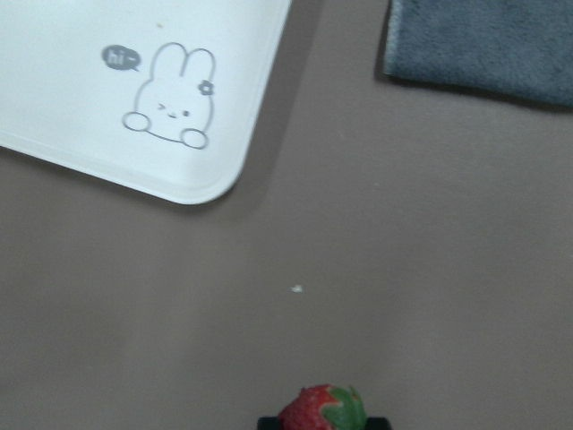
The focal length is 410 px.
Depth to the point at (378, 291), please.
That's 24.9cm.
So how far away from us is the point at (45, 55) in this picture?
The point at (45, 55) sits about 28.5cm away.
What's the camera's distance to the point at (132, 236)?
The depth is 27.3cm.
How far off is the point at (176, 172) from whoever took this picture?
I'd say 26.8cm.
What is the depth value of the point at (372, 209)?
Estimated at 25.1cm.
